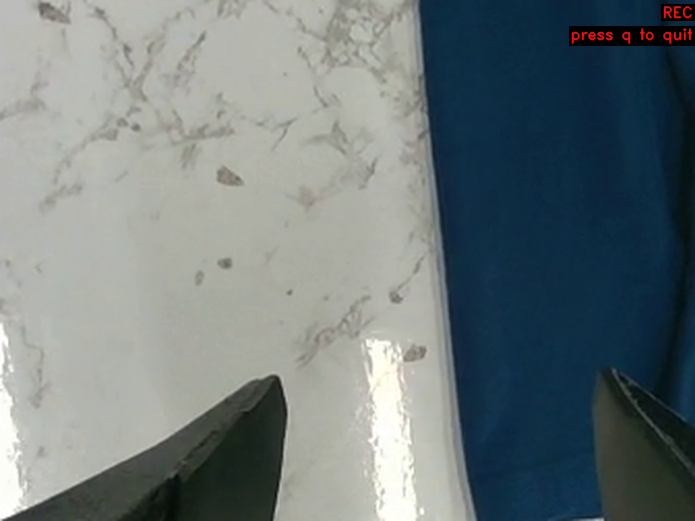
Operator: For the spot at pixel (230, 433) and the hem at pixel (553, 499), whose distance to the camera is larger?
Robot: the hem at pixel (553, 499)
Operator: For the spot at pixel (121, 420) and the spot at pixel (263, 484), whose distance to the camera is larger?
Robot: the spot at pixel (121, 420)
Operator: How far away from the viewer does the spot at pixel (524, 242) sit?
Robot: 13.9 inches
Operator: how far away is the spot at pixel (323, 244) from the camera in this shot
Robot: 13.2 inches
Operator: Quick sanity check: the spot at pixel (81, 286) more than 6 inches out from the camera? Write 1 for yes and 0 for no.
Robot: 1
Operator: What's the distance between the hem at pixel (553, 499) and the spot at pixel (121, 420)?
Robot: 7.2 inches
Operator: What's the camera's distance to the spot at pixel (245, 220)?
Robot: 12.9 inches
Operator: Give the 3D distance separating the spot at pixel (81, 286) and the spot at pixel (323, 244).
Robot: 3.6 inches
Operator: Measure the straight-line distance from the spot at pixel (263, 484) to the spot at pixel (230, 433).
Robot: 0.9 inches
